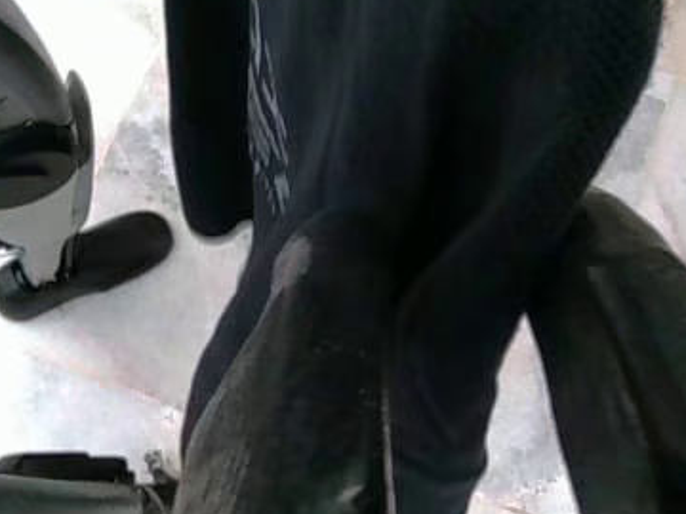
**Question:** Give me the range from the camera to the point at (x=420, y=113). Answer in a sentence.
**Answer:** The point at (x=420, y=113) sits 8.0 cm from the camera.

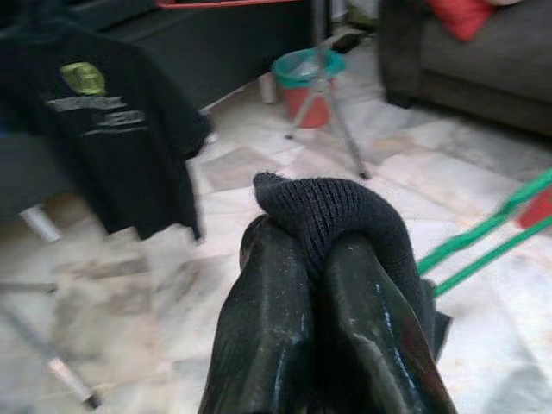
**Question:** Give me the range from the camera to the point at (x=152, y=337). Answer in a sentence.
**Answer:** The point at (x=152, y=337) sits 93.7 cm from the camera.

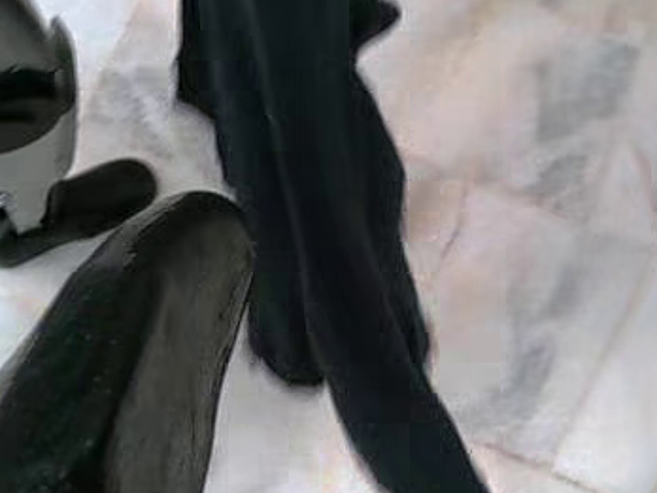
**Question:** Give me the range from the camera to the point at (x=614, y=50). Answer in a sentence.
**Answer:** The point at (x=614, y=50) sits 93.5 cm from the camera.

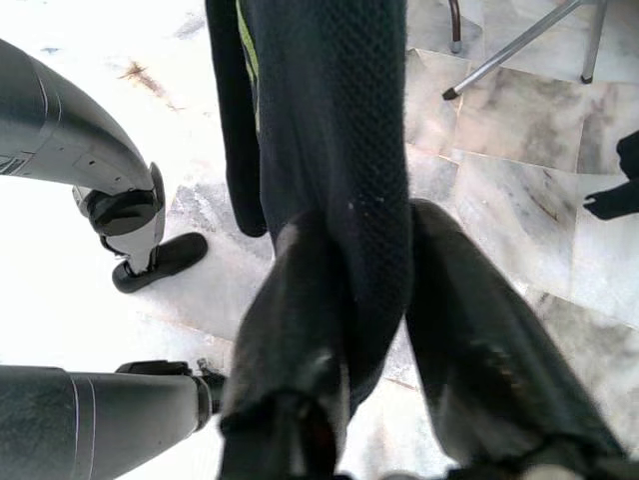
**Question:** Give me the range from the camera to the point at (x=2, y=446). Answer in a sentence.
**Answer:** The point at (x=2, y=446) sits 20.8 cm from the camera.

